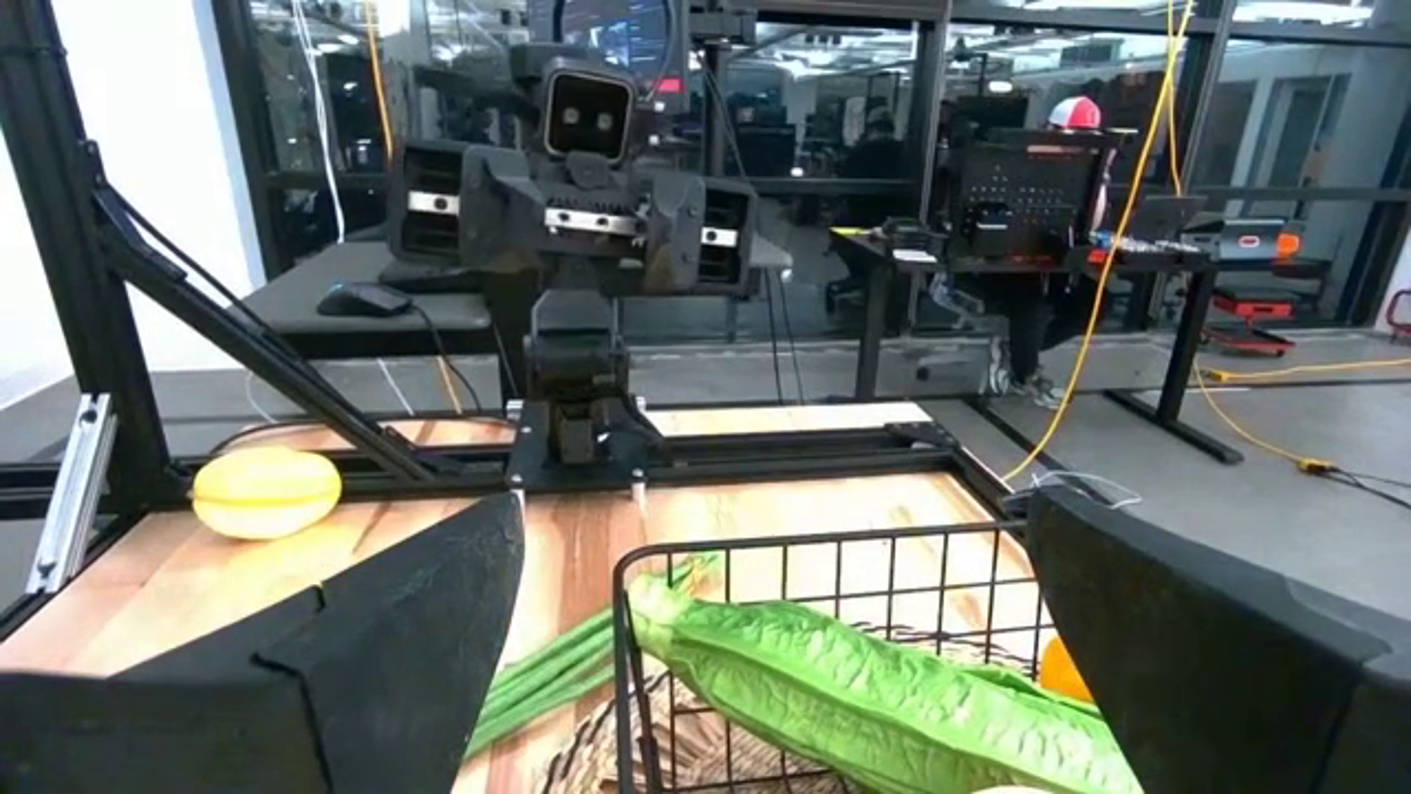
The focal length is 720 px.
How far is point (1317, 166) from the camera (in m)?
3.70
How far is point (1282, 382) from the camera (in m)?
3.41
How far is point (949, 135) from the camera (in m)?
3.48
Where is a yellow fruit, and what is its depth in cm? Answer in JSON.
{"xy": [267, 488], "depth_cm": 53.8}
